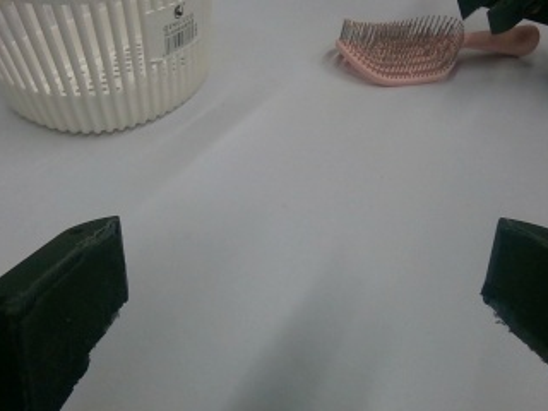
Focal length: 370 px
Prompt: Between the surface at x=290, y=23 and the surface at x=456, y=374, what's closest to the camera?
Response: the surface at x=456, y=374

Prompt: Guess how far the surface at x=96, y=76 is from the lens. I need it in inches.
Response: 8.2 in

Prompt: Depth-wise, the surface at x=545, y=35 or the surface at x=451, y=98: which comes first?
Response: the surface at x=451, y=98

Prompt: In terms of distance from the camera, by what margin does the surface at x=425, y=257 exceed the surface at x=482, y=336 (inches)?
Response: 1.1 in

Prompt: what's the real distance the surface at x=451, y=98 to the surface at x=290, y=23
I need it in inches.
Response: 7.1 in

